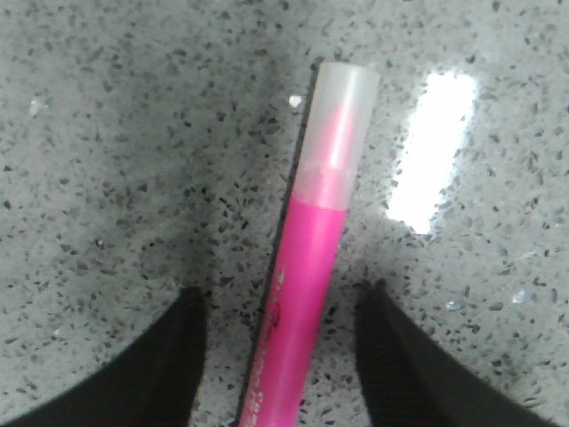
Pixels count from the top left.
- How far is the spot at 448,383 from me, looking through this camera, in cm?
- roughly 7.3 cm
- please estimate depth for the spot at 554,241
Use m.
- roughly 0.117 m
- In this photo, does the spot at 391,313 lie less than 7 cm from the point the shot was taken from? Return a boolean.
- false
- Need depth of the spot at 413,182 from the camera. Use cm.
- roughly 11.8 cm
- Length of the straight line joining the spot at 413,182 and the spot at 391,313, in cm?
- roughly 3.7 cm
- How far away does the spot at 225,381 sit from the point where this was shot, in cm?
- roughly 13.1 cm
